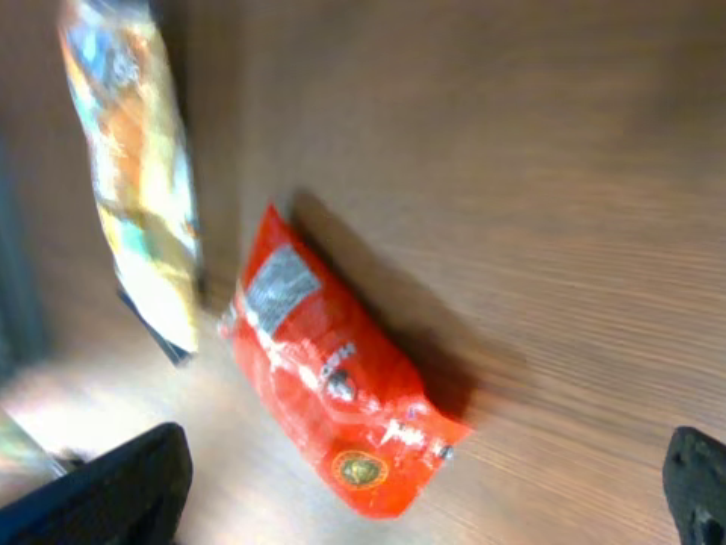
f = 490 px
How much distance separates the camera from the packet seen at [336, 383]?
It's roughly 24.0 cm from the lens.
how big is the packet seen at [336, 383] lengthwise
Approximately 15.4 cm.
